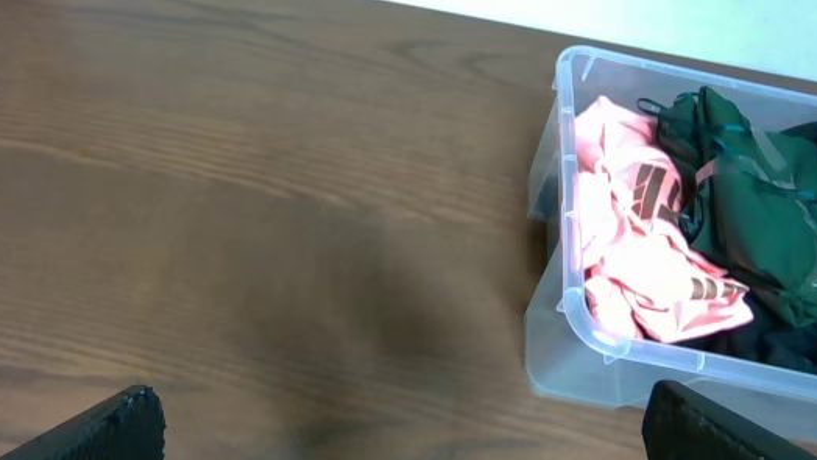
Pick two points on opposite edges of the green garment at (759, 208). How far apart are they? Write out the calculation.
Real size ≈ 17.3 cm
Opposite edges: (712, 89), (805, 324)
Apparent size = √((805 − 712)² + (324 − 89)²) = 253 px
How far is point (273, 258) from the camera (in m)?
0.430
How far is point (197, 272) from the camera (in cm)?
41.4
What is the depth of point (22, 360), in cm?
35.8
